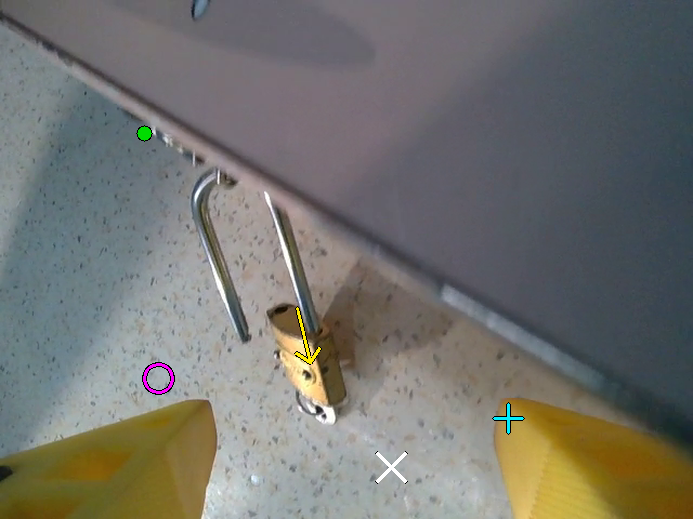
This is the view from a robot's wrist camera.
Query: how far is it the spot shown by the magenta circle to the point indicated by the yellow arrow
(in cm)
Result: 10.7 cm.
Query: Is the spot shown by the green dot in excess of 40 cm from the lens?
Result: No.
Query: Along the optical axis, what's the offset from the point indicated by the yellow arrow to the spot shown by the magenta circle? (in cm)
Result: 6.9 cm.
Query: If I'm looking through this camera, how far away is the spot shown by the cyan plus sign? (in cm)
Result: 8.6 cm.
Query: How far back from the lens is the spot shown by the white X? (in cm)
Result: 13.9 cm.
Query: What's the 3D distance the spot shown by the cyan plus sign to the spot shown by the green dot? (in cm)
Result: 21.2 cm.
